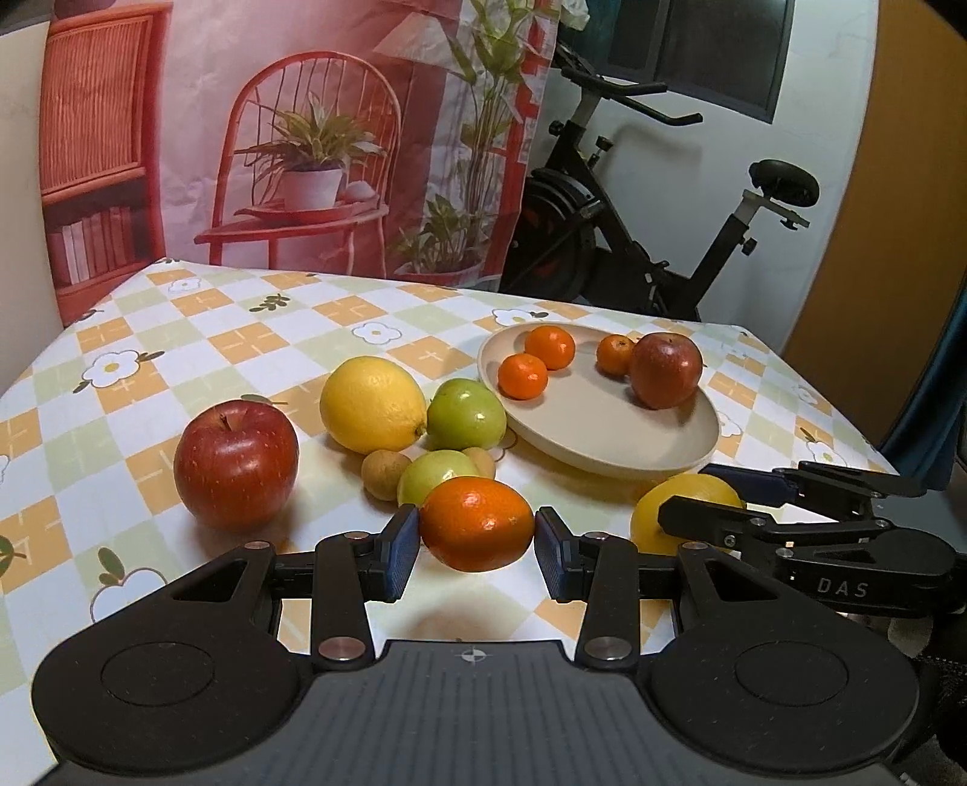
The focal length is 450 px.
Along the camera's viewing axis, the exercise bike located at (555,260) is 54.7in out.
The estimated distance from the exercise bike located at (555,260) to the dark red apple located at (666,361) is 45.4in.
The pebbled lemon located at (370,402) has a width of 2.3in.
